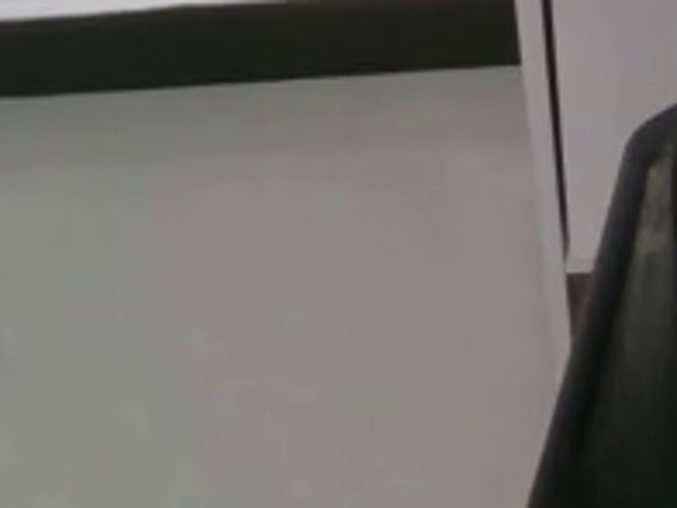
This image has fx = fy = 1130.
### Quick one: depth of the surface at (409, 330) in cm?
59.7

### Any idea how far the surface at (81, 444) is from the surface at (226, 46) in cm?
23.4

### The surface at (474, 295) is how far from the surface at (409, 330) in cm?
3.9

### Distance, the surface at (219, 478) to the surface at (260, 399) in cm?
4.3

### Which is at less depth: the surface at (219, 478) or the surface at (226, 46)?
surface at (219, 478)

